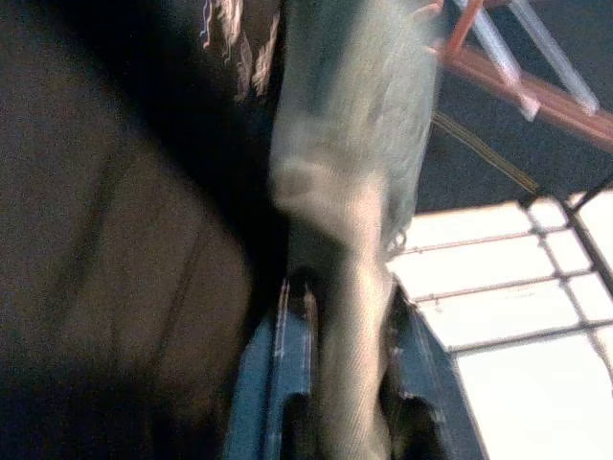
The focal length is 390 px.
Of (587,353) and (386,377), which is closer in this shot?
(386,377)

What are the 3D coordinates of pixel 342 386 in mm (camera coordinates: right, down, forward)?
(6, 29, 71)

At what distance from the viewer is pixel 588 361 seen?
0.857 metres

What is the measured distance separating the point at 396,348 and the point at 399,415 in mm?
11

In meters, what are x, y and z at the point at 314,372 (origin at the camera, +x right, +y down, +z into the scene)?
(0.001, 0.026, 0.070)

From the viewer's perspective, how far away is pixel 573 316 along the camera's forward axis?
0.894m

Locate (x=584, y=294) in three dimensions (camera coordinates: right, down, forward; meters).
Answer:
(0.645, 0.156, 0.917)

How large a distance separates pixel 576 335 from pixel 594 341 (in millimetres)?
40

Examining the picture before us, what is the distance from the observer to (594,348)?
2.851 feet

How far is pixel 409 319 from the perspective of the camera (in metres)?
0.077

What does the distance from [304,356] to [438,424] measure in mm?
24

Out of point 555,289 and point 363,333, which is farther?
point 555,289

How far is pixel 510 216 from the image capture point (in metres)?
0.992

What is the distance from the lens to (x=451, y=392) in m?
0.066

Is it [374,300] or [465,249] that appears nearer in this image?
[374,300]

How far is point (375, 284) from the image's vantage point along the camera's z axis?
0.259 feet

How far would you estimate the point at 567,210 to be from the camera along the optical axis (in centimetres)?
102.3

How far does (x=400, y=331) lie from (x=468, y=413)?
0.018 meters

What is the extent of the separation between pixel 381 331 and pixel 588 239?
1151mm

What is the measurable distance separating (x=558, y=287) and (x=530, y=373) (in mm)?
222

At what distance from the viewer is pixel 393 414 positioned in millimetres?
67
